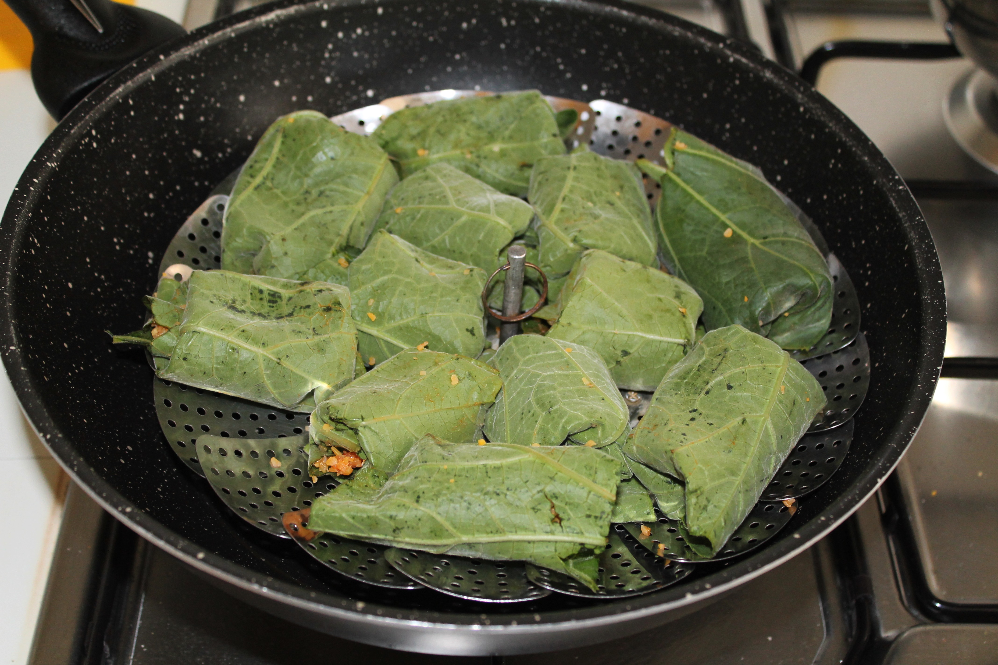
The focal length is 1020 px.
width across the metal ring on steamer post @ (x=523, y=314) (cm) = 2.4
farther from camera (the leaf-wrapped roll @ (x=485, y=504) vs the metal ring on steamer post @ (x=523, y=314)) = metal ring on steamer post
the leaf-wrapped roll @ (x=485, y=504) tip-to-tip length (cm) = 9.0
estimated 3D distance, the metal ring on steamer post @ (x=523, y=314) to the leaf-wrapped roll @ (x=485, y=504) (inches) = 3.2
